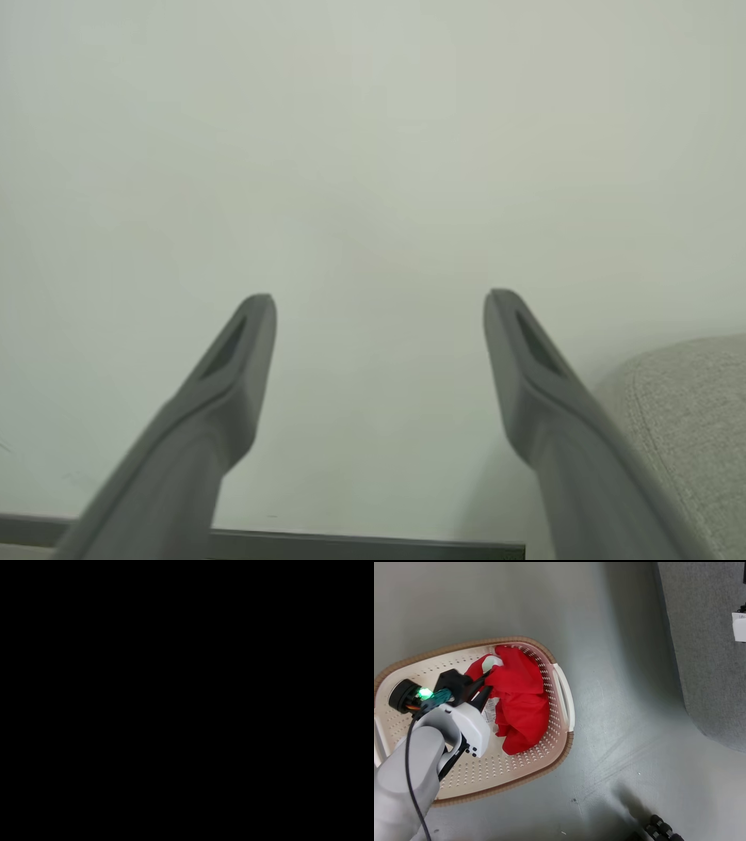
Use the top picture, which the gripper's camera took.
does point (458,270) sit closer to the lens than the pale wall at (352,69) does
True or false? False.
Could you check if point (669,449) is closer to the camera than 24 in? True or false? True.
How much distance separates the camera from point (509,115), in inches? 12.3 in.
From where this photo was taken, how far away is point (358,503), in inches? Looks like 19.3 in.
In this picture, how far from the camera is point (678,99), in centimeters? 30.1 cm from the camera.
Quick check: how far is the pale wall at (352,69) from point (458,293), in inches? approx 6.4 in
